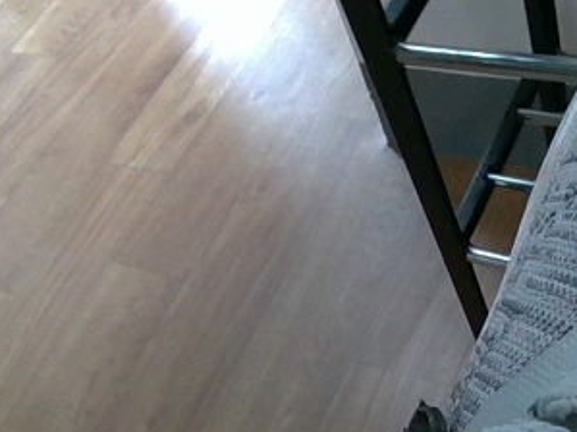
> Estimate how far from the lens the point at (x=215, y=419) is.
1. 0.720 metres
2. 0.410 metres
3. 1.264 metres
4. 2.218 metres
1.
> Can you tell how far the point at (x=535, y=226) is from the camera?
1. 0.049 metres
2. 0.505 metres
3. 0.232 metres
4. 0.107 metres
4.
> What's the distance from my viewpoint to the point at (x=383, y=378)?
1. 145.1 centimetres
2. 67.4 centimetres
2.
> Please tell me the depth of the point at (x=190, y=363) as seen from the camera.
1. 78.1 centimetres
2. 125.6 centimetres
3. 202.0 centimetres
1.
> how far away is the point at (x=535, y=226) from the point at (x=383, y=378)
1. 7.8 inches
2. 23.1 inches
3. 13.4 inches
2.
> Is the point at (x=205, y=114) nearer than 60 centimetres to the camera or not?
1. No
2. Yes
1.
